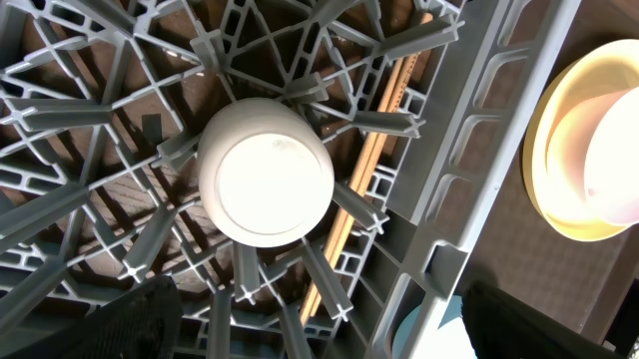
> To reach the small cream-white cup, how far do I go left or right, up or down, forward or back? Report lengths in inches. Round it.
left 1 inch, then up 1 inch, then forward 2 inches
